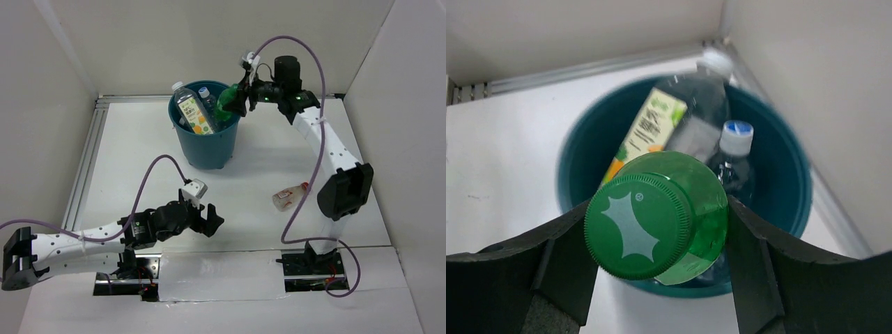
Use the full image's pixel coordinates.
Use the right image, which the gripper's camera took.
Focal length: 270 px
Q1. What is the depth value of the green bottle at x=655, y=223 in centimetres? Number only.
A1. 8

